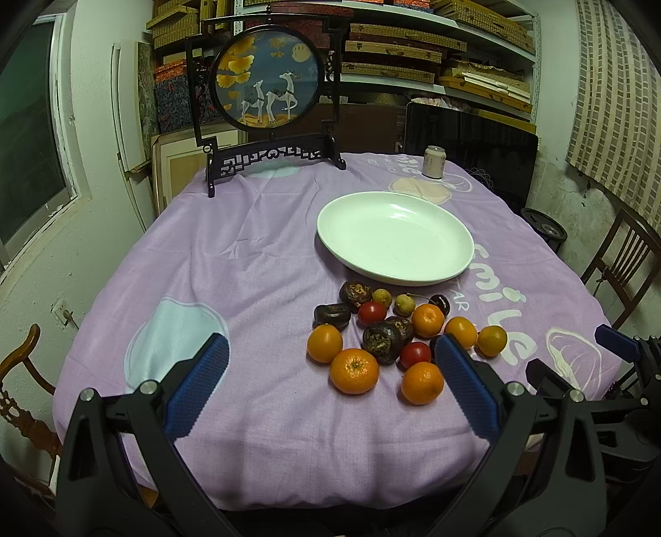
[request] Any white plate in view? Reply YES or NO.
[reply] YES
[request] How far is the spot at x=248, y=84 from where the picture was taken?
[reply] Maybe 49.2 cm.
[request] How far from the camera would you say the spot at x=288, y=121 is?
[reply] Roughly 61.2 cm.
[request] How far is the drink can at pixel x=434, y=161 from the spot at x=415, y=98?
[reply] Around 88.8 cm, point to point.
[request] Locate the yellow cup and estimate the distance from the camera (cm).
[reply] I can't spot any yellow cup.
[request] Order the spot at x=520, y=168 and the purple tablecloth at pixel x=256, y=264 by distance to the camera: which is closest?
[reply] The nearer one is the purple tablecloth at pixel x=256, y=264.
